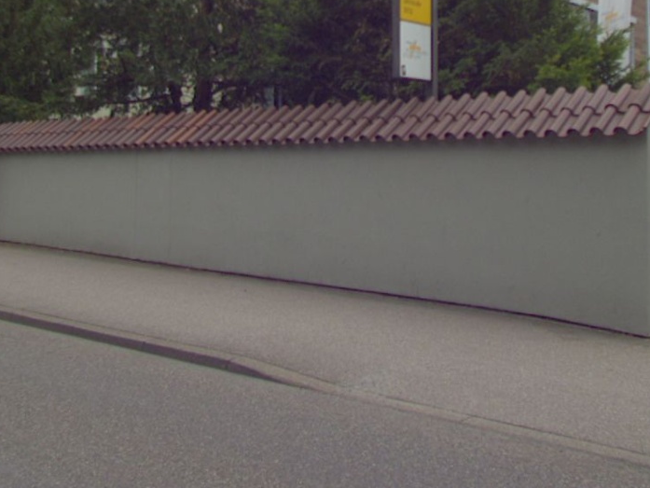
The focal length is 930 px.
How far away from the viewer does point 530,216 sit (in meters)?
8.67

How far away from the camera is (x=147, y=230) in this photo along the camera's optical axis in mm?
12382

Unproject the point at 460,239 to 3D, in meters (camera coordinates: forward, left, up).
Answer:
(9.17, -1.33, 0.05)

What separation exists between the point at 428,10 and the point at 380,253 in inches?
103

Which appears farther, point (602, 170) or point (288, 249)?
point (288, 249)

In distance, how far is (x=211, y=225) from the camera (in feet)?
38.0

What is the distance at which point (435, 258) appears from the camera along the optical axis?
938cm

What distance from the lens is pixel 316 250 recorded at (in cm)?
1046

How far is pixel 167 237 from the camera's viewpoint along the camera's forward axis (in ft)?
39.9

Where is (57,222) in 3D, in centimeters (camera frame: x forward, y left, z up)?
(1387, 396, 31)

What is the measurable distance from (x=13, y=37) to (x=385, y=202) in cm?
1463

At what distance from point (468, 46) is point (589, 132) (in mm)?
3645

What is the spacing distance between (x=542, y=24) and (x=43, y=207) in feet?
26.0

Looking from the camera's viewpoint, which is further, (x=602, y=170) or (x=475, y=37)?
(x=475, y=37)

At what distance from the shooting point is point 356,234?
396 inches

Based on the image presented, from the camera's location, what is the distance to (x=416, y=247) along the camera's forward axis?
9.56 m

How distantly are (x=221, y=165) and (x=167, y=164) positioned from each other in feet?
3.40

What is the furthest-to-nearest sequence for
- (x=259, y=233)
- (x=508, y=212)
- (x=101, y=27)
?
(x=101, y=27)
(x=259, y=233)
(x=508, y=212)

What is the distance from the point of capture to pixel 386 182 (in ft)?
32.1

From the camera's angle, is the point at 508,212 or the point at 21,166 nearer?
the point at 508,212

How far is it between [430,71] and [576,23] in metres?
1.80

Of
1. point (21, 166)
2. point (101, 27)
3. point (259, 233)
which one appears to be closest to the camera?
point (259, 233)

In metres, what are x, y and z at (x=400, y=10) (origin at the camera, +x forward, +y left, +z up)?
(9.57, -0.80, 2.37)
